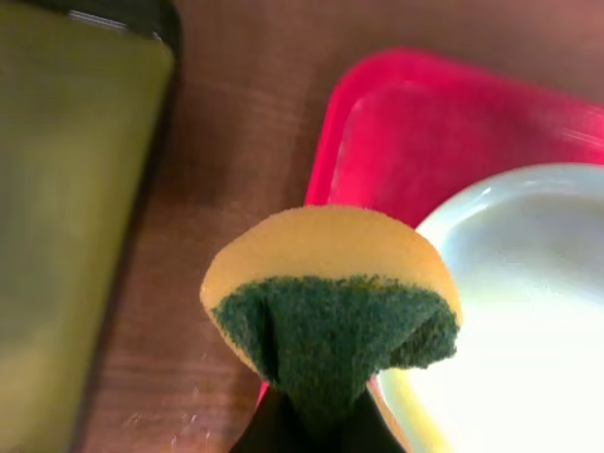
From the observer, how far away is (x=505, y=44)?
0.248 metres

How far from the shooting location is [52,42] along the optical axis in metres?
0.222

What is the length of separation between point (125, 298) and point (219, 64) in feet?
0.450

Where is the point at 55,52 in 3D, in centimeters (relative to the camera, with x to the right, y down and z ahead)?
(-13.0, -9.3, 22.2)

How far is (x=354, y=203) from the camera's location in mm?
227

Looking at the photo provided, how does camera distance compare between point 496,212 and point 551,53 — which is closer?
point 496,212

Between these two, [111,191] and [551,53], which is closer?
[111,191]

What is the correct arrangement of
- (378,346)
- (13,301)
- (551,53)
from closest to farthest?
(378,346), (13,301), (551,53)

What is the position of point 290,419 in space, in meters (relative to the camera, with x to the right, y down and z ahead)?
(-0.002, 0.030, 0.063)

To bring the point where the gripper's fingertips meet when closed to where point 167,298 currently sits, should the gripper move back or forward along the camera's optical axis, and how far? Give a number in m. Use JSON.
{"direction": "forward", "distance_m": 0.122}

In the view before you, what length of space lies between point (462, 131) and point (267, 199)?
0.398ft

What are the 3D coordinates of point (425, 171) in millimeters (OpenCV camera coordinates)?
(72, -32, 233)

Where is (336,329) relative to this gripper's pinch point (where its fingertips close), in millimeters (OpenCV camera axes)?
(2, -18, -30)

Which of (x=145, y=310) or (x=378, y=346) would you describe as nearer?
(x=378, y=346)

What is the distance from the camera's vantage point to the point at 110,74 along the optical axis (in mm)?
223

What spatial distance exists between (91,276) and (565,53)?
309 mm

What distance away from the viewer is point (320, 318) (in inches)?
2.57

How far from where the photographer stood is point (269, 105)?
0.232 m

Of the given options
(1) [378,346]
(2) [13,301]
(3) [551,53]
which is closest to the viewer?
(1) [378,346]

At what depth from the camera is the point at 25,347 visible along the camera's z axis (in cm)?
20.7

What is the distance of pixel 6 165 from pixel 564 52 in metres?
0.330

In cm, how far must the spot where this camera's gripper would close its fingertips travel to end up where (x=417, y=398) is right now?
14.1

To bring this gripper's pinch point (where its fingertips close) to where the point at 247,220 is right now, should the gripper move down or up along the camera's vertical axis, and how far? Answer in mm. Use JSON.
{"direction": "up", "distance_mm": 37}

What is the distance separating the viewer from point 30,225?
21.3cm

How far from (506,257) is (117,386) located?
0.214m

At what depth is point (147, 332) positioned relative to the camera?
215 millimetres

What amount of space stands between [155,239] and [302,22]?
0.491ft
